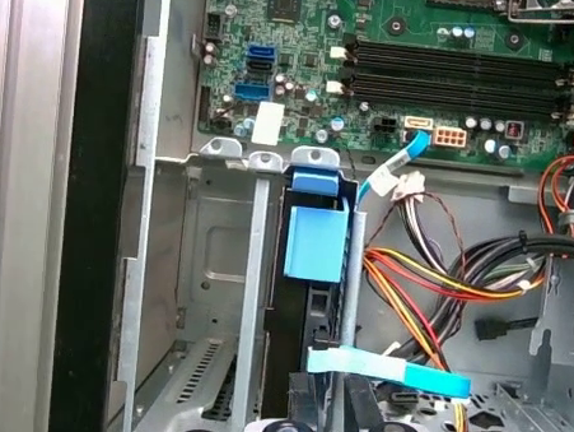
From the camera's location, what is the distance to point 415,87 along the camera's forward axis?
0.314 metres

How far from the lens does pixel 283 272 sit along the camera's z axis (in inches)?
7.47

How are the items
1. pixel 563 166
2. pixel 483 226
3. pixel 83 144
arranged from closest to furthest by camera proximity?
pixel 83 144 < pixel 563 166 < pixel 483 226

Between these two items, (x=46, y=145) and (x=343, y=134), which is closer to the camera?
(x=343, y=134)

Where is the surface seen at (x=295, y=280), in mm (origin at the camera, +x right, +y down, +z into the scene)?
(3, 24, 191)

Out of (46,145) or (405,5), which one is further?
(46,145)

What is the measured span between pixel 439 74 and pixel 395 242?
11.3 centimetres

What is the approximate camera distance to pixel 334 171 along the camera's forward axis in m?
0.184

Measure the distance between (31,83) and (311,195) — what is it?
10.16 inches

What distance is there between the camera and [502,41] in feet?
1.030

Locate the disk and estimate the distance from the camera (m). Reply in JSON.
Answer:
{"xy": [313, 242], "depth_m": 0.185}

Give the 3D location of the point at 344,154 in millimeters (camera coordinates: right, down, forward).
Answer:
(38, -40, 328)

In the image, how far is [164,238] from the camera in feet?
0.971

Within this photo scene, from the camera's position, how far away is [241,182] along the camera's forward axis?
34.0 centimetres

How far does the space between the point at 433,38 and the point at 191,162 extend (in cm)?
19.9

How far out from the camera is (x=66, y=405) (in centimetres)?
17.6

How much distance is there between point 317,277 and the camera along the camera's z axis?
0.186 meters

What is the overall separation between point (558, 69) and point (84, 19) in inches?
10.89
